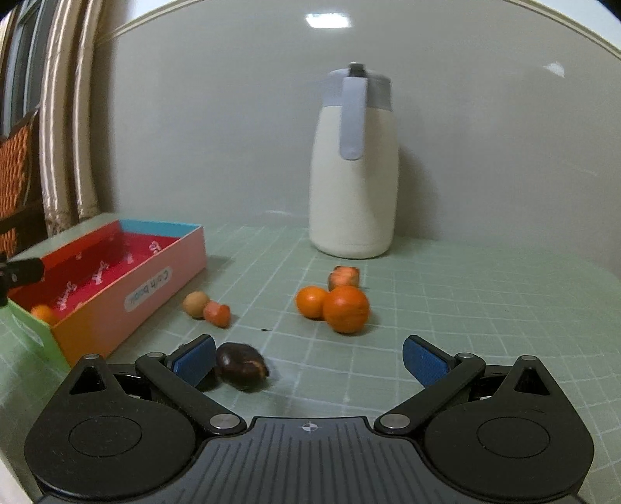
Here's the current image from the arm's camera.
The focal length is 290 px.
Tell me whether pixel (205, 365) is closer to the camera than pixel (478, 178). Yes or no?
=> yes
How far from pixel (179, 303) is pixel (478, 178)? Tell me briefly.
=> Close to 0.513 meters.
So how far away from us is pixel (232, 205) in this picture? Tell me briefly.
=> Depth: 0.593 meters.
Depth of pixel (411, 144) from the viewer? Tell me briefly.
=> 0.455 meters or so.
Quick one: depth of pixel (179, 303)? Tell me briefly.
=> Roughly 0.292 meters from the viewpoint.
If I drew a straight line from pixel (232, 205) to pixel (434, 247), how long would it be? Answer in a sentence.
=> It comes to 0.409 meters.
Along the viewing direction, how far away is pixel (434, 247)? Answer in a sentence.
=> Pixel (434, 247) sits about 0.461 meters away.
